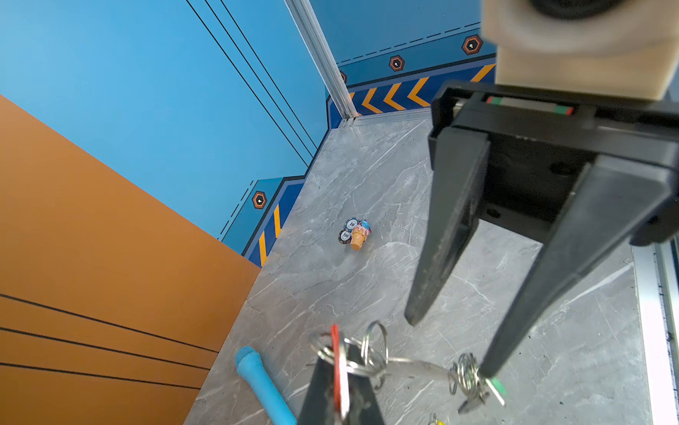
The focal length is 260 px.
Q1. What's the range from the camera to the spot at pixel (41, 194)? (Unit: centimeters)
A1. 36.6 centimeters, roughly.

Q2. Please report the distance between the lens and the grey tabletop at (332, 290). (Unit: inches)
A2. Depth: 22.3 inches.

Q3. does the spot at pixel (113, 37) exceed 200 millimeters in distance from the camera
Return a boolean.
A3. true

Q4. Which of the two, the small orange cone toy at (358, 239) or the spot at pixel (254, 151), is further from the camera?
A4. It would be the spot at pixel (254, 151).

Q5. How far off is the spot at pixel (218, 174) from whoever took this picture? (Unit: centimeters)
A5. It's roughly 58.1 centimeters from the lens.

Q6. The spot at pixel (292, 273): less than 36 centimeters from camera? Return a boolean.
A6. false

